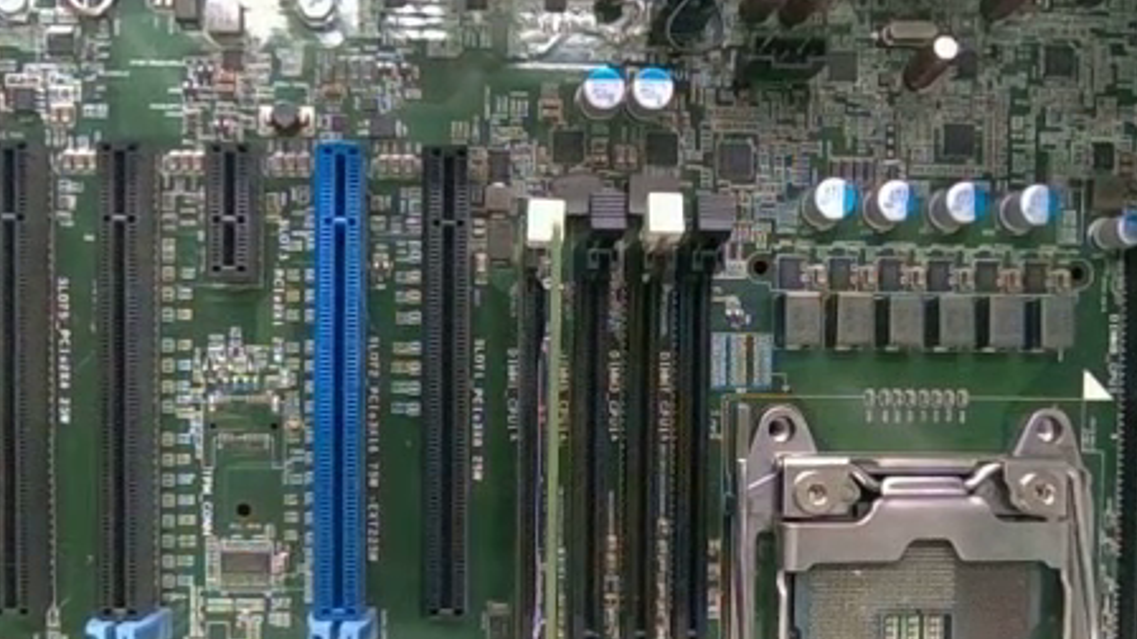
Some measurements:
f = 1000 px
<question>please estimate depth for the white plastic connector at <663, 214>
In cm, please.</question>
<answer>roughly 18.1cm</answer>
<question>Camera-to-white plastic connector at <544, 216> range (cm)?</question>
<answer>roughly 18.0cm</answer>
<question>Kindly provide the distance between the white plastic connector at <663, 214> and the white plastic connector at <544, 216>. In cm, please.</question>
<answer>roughly 2.2cm</answer>
